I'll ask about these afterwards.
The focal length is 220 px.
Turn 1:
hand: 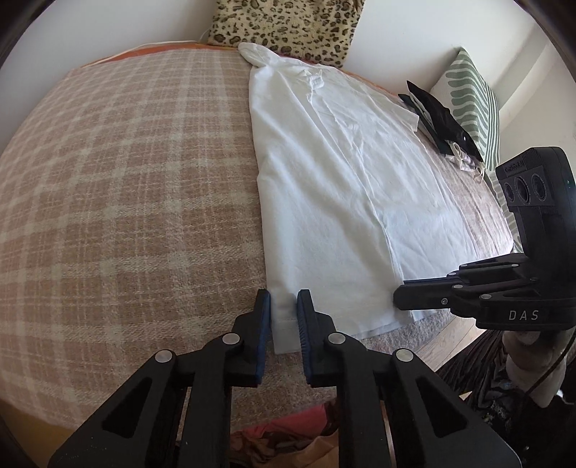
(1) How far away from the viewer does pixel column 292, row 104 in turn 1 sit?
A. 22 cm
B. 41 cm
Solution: A. 22 cm
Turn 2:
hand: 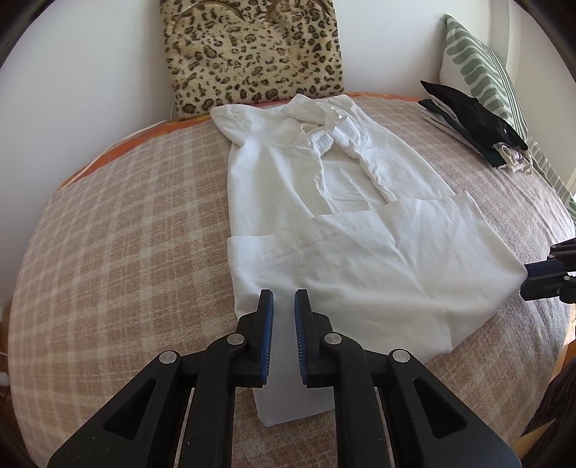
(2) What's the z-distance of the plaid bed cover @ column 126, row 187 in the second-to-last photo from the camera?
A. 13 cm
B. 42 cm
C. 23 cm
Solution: A. 13 cm
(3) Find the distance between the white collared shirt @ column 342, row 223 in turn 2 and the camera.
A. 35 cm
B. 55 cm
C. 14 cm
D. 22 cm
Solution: C. 14 cm
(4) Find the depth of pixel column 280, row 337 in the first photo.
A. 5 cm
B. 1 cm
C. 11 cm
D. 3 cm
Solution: C. 11 cm
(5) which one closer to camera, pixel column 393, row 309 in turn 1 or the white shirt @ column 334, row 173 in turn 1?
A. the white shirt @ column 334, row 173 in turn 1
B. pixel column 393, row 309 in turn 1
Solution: B. pixel column 393, row 309 in turn 1
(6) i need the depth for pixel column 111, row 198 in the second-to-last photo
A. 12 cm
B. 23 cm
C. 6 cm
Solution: A. 12 cm
